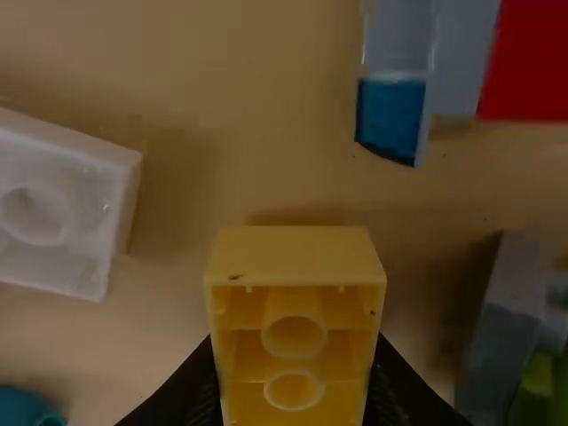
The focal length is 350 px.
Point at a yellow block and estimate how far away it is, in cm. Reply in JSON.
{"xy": [293, 256], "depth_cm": 6.6}
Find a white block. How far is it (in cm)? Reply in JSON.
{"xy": [62, 209], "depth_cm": 6.8}
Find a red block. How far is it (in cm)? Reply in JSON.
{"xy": [532, 61], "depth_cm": 5.2}
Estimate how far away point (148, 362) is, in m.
0.102
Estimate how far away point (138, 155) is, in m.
0.073
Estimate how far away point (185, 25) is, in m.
0.064
